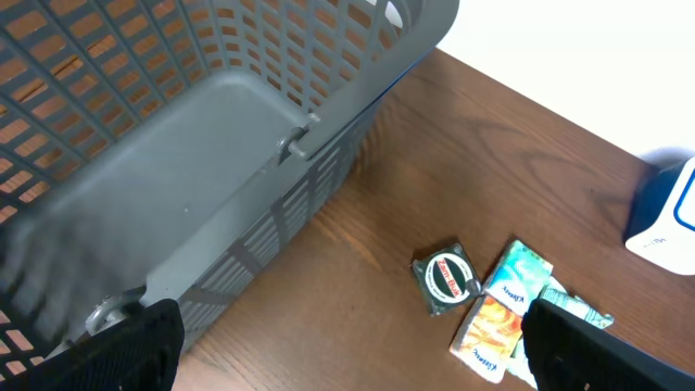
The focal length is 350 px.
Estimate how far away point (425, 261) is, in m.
0.41
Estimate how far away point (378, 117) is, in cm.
50.0
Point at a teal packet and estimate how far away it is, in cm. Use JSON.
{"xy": [515, 284], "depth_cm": 39.7}
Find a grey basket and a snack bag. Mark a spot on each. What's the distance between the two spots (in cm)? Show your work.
Grey basket: at (189, 104), depth ≈ 45.0 cm
Snack bag: at (489, 335), depth ≈ 37.5 cm
Gap across the image ≈ 44.3 cm
Depth gap = 45.0 - 37.5 = 7.5 cm
Total distance = √(gap across the image² + depth gap²) = √(44.3² + 7.5²) = 44.9 cm
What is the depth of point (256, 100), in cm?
46.6
